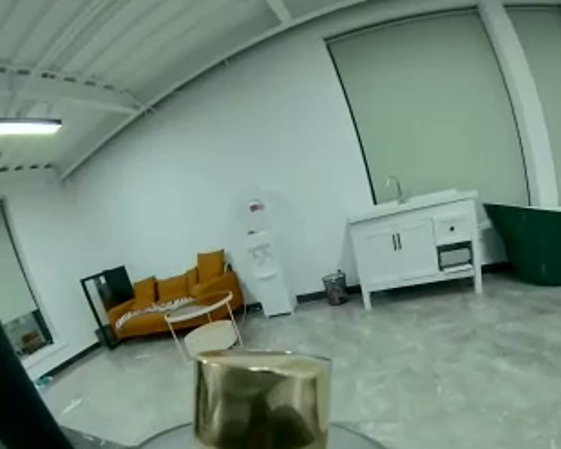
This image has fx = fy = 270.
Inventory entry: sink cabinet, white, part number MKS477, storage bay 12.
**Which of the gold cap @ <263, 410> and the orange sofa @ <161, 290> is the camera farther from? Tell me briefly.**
Looks like the orange sofa.

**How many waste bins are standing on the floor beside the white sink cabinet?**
There is one waste bin beside the white sink cabinet.

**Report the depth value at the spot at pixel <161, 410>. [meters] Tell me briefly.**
Its depth is about 1.39 m.

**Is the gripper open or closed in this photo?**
It cannot be determined whether the gripper is open or closed, as its fingers are not clearly visible.

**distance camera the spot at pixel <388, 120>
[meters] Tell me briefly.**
2.62 m, roughly.

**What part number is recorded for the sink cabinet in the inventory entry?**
The recorded part number is MKS477.

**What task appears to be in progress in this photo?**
No specific task can be identified with certainty; the view shows a shiny gold object close to the camera in a furnished room.

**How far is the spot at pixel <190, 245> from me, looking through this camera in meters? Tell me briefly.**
Maybe 3.31 m.

